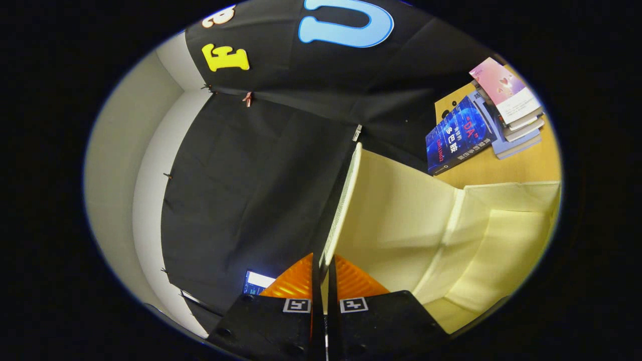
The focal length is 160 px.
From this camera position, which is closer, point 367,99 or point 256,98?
point 367,99

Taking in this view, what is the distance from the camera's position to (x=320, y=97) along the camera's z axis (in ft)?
2.563

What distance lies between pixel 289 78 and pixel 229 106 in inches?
19.89

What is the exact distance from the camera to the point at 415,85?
486 millimetres

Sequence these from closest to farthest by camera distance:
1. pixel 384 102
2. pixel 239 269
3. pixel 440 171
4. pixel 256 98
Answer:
pixel 440 171, pixel 384 102, pixel 239 269, pixel 256 98

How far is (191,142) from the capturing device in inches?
32.26

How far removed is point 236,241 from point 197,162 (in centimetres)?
61.8

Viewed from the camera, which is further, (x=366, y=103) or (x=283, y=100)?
(x=283, y=100)

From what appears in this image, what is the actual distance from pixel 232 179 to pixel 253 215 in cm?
26.6

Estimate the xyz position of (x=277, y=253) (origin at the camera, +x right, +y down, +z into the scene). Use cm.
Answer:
(-26.0, 41.4, 80.2)

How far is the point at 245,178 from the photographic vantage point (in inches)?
32.57

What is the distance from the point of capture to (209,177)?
0.811 meters

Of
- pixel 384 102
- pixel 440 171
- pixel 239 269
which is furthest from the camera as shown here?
pixel 239 269

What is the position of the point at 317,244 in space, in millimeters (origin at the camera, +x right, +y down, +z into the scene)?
(-41, 351, 821)

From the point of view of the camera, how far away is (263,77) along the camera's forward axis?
0.675m

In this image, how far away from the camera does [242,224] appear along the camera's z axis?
2.627 feet

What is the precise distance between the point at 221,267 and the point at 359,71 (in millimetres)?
1413

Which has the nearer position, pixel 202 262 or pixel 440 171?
pixel 440 171

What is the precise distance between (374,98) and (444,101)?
35.2 cm

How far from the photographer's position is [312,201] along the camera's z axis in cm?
84.5

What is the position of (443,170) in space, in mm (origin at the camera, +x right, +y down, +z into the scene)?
(387, -62, 437)

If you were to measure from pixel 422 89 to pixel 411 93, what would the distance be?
0.209ft

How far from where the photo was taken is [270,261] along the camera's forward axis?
794 millimetres
